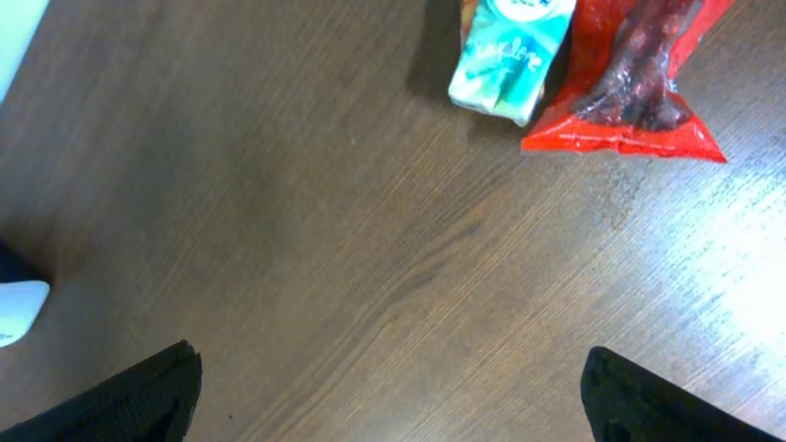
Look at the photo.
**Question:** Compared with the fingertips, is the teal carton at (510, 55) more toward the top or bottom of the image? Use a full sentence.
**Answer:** The teal carton at (510, 55) is nearer the top of the image than the fingertips.

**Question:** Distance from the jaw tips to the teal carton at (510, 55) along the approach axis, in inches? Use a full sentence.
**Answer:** Along the gripper's pointing direction, the teal carton at (510, 55) lies ahead of the fingertips by 7.2 in.

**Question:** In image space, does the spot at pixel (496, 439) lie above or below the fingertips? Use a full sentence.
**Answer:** In the image, the spot at pixel (496, 439) is below the fingertips.

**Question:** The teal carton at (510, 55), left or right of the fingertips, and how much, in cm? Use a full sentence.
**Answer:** I need to move sideways to line up with the teal carton at (510, 55), and the move is 7.0 cm to the right.

